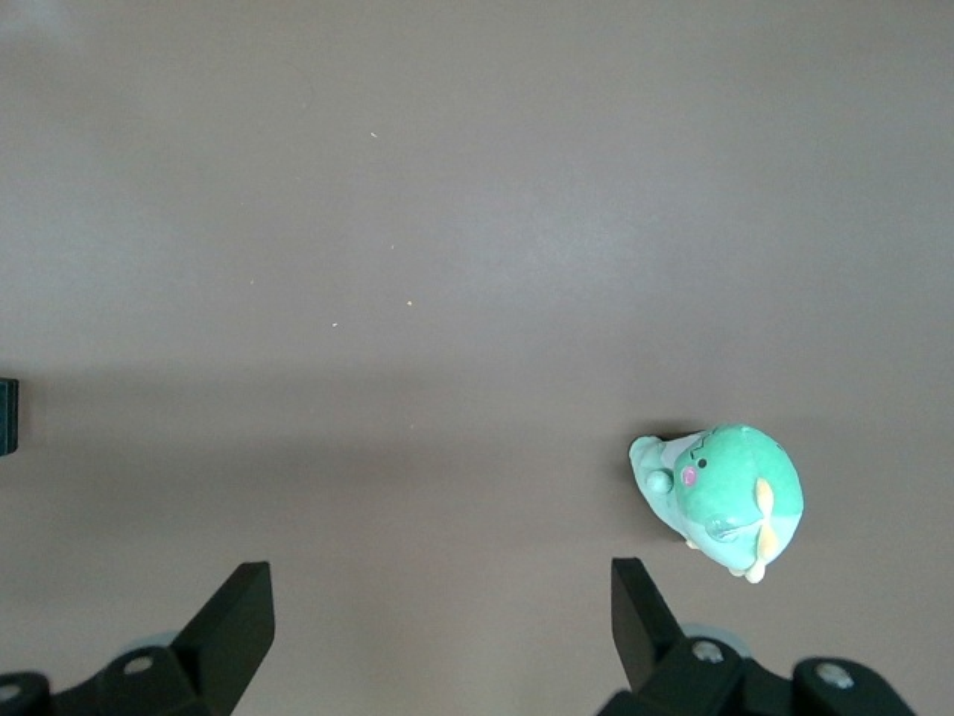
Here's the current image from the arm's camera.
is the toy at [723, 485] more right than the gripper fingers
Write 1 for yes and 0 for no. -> 1
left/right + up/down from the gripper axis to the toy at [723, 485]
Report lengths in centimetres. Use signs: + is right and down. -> [21.3, 7.8]
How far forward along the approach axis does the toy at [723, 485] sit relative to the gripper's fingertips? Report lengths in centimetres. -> 29.9
